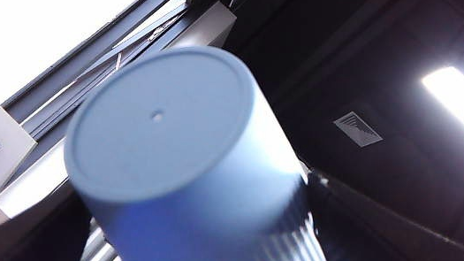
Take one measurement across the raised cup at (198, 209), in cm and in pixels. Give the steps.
True span ~ 5.9 cm
Edge pixels: (118, 254), (296, 156)
Span in pixels = sqrt((296 - 118)**2 + (254 - 156)**2) = 203 px
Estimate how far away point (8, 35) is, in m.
1.28
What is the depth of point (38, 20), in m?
1.34
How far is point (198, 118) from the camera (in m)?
0.10
